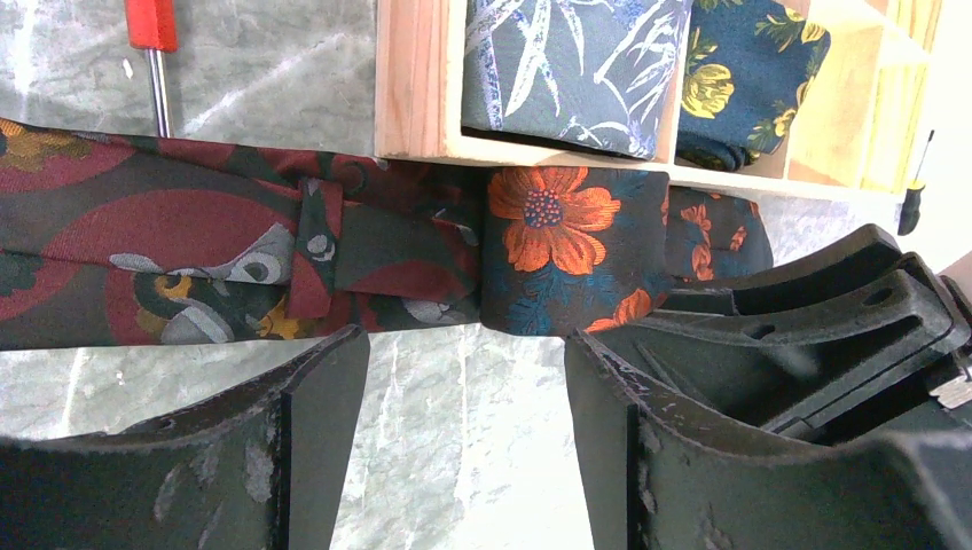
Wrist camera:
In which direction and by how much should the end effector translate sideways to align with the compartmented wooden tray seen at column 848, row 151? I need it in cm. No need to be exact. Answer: right: 26 centimeters
